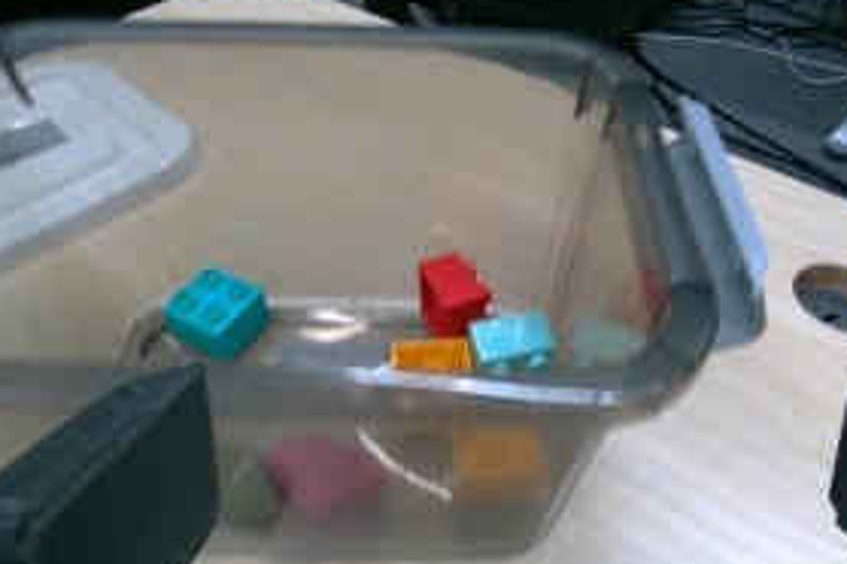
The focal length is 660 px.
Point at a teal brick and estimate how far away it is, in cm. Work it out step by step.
Position in the image: (214, 310)
Edge pixels: (189, 284), (249, 344)
Span in pixels = √((249 - 189)² + (344 - 284)²) = 85 px
Physical span ≈ 3.8 cm
Distance from the camera = focal length · physical span / span in pixels = 660 · 3.8 / 85 = 29.5 cm
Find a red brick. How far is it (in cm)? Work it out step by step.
Position in the image: (453, 292)
Edge pixels: (455, 253), (455, 335)
Span in pixels = 335 - 253 = 82 px
Physical span ≈ 3.7 cm
Distance from the camera = focal length · physical span / span in pixels = 660 · 3.7 / 82 = 29.8 cm
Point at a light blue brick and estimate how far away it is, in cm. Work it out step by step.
Position in the image: (511, 341)
Edge pixels: (473, 348), (555, 336)
Span in pixels = √((555 - 473)² + (348 - 336)²) = 83 px
Physical span ≈ 3.4 cm
Distance from the camera = focal length · physical span / span in pixels = 660 · 3.4 / 83 = 27.0 cm
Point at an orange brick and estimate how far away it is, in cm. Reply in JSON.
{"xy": [432, 353], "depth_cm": 27.3}
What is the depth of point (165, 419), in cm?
7.4
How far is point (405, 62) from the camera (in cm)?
24.3
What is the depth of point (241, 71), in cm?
24.7
